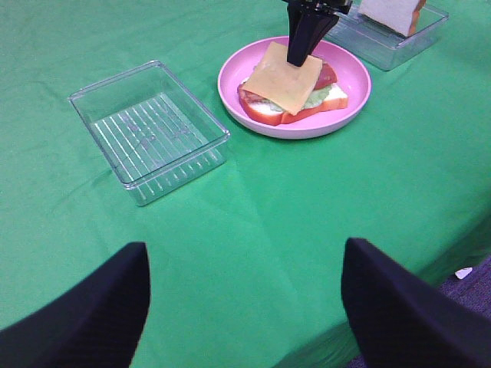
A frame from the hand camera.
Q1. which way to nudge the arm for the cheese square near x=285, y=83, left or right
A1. right

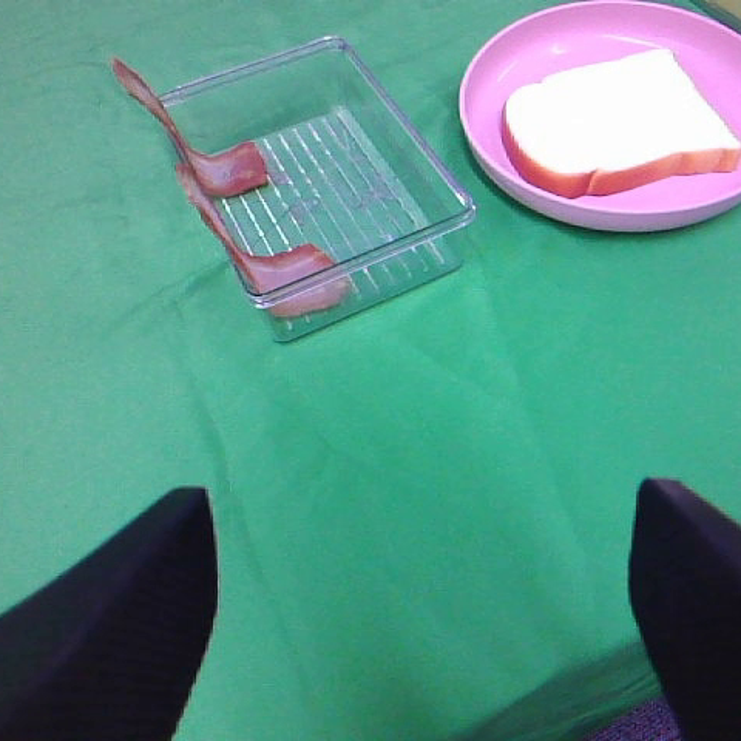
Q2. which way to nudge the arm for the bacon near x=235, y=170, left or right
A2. left

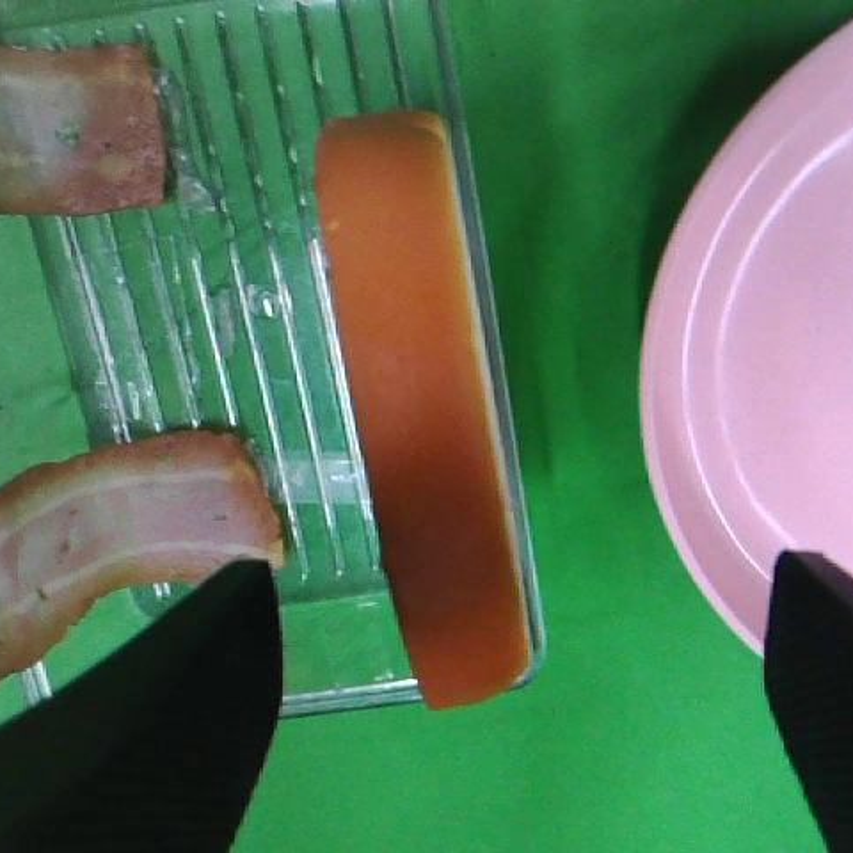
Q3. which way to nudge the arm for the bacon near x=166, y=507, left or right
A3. left

